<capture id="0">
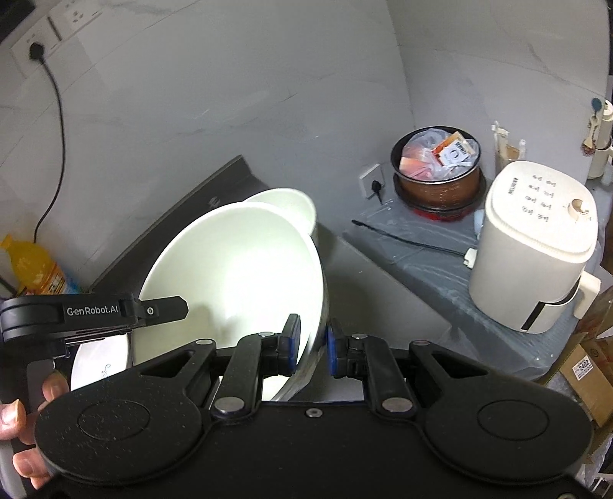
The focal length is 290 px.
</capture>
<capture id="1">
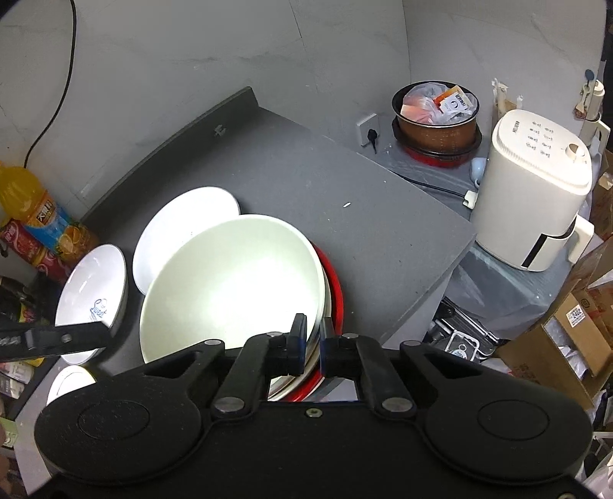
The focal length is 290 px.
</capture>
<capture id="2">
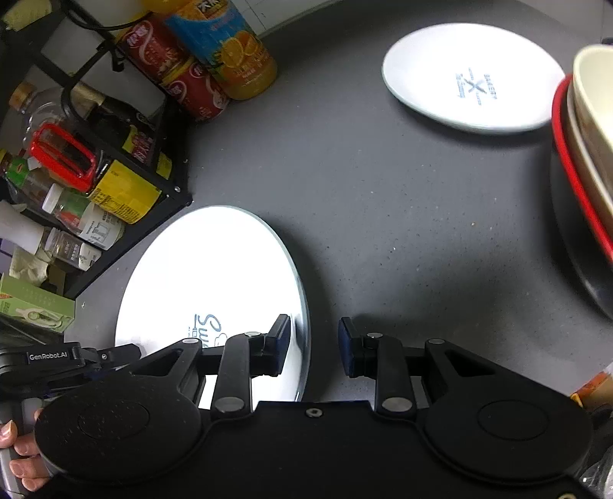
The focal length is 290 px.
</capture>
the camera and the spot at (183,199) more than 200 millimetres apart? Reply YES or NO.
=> YES
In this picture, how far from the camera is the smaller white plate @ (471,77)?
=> Depth: 210 millimetres.
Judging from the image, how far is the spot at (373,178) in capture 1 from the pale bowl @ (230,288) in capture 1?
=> ~224 millimetres
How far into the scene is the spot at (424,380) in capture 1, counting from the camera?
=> Maybe 67 millimetres.
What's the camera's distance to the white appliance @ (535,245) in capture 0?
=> The camera is 290 millimetres from the white appliance @ (535,245) in capture 0.
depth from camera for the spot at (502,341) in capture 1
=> Looks like 638 millimetres.
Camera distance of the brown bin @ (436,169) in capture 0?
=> 575 millimetres, roughly.
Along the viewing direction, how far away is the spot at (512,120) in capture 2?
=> 175 millimetres or so.
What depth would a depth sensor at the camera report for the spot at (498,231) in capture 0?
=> It's about 331 millimetres away.
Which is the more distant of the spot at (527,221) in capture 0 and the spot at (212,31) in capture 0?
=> That's the spot at (212,31) in capture 0.
